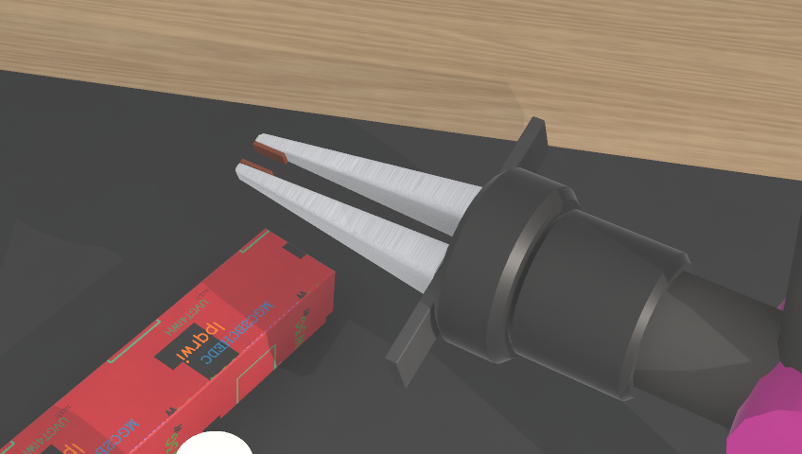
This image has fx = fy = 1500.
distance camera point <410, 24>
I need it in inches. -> About 87.2 in
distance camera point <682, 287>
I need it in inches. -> About 22.1 in
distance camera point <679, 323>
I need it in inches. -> About 21.7 in
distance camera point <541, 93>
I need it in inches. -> About 83.7 in
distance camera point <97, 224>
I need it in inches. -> About 33.6 in
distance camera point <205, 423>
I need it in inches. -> About 29.6 in
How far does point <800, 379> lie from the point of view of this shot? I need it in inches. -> About 20.6 in
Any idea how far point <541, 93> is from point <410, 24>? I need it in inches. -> About 9.1 in
